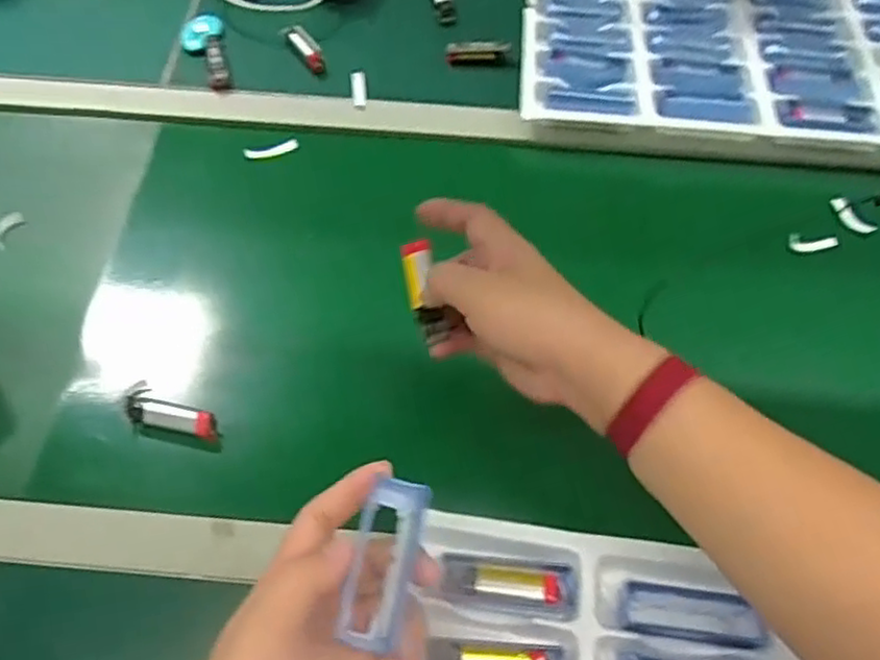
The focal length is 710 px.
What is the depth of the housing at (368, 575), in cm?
33.4
